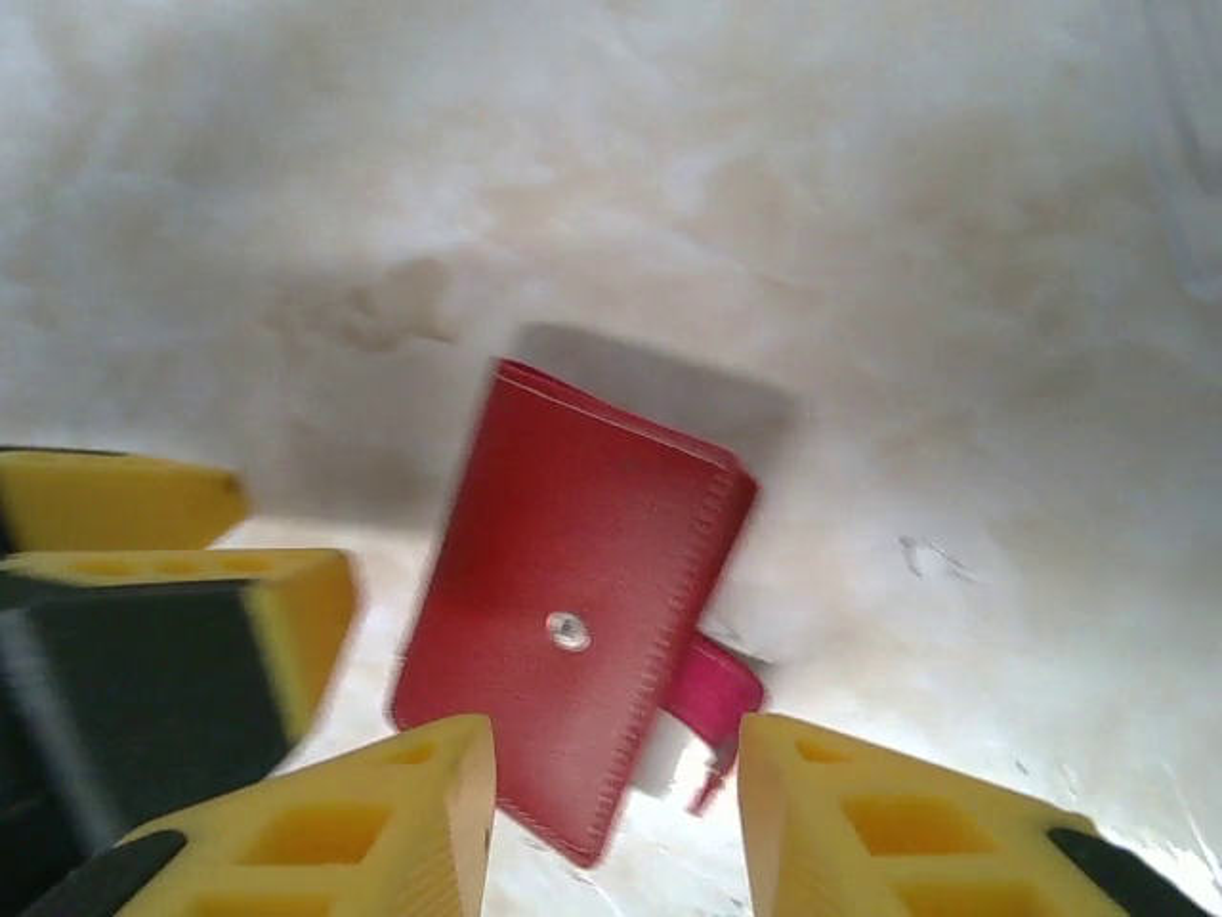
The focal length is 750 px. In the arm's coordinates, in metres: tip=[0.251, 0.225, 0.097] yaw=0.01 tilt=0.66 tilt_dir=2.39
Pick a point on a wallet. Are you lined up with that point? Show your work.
Wallet: pixel (596, 520)
Spot straight below the gripper: (804, 616)
Error right in the image ≈ -0.041 m
Error up in the image ≈ 0.022 m
Image right, in the arm's axes = (cos(yaw), sin(yaw)) = (cos(0.01), sin(0.01)) = (1.000, 0.010)
Image up, in the arm's axes = (-sin(yaw), cos(yaw)) = (-0.010, 1.000)
Move = error right × image right + error up × image up = -0.041 × (1.000, 0.010) + 0.022 × (-0.010, 1.000) = (-0.041, 0.022) m
Target = tip + move = (0.251, 0.225) + (-0.041, 0.022) = (0.210, 0.247) m
Distance to move = √((-0.041)² + 0.022²) = 0.047 m
Lined up (within 0.02 m)? 0.047 ≥ 0.02, so no
